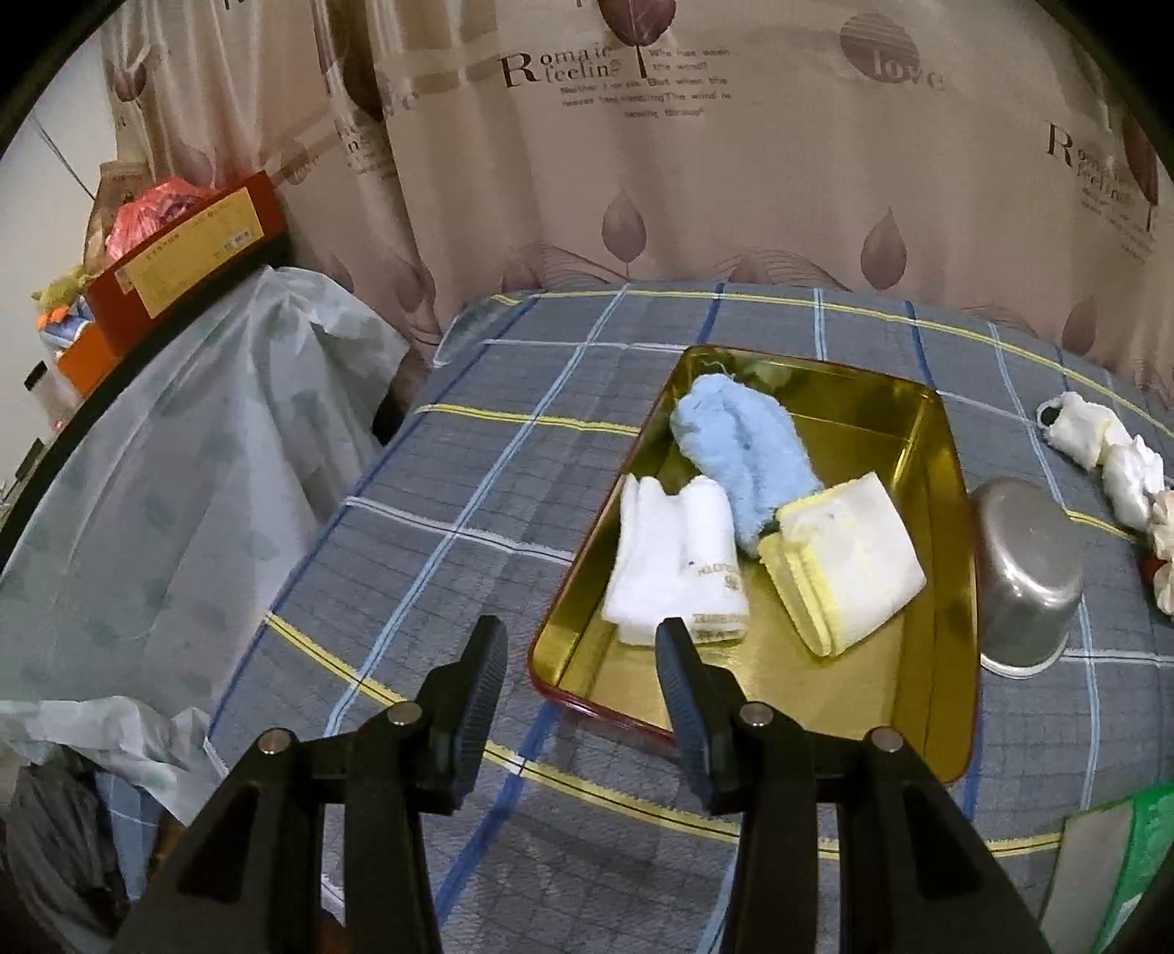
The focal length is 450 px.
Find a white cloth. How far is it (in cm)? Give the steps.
Location: (674, 555)
Endpoints: (616, 559), (737, 563)
Size in the image = sqrt((737 - 616)^2 + (563 - 559)^2) = 121 px
True size ≈ 5.5 cm
Depth = focal length * true size / size in the image = 450 * 5.5 / 121 = 20.5 cm
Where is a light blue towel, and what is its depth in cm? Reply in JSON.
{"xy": [731, 428], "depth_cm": 24.4}
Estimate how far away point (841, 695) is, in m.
0.168
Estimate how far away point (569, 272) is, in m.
0.492
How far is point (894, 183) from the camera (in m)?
0.258
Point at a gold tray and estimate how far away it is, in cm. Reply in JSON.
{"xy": [910, 677], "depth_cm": 15.9}
